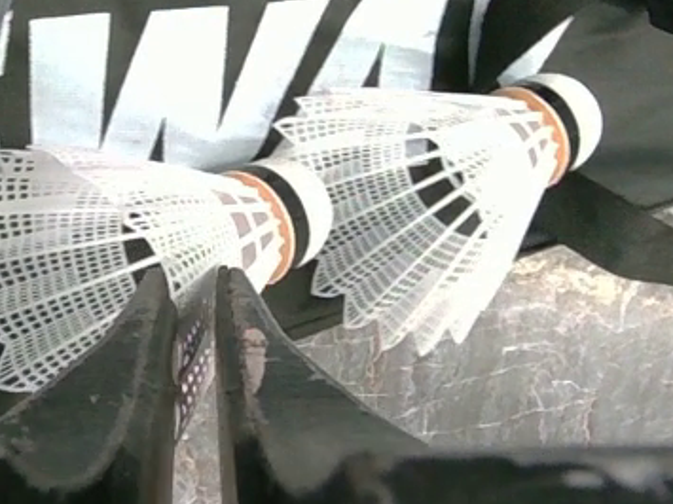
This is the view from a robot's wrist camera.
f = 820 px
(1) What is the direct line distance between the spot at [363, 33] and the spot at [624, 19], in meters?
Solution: That's roughly 0.077 meters.
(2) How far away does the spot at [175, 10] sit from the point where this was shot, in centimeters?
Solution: That's 17.0 centimeters.
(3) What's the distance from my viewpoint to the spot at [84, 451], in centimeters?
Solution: Roughly 7.0 centimeters from the viewpoint.
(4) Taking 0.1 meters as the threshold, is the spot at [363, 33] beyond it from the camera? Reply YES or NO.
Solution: YES.
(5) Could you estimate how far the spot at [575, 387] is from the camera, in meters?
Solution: The camera is 0.287 meters from the spot at [575, 387].
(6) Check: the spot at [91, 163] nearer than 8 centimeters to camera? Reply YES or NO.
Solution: NO.
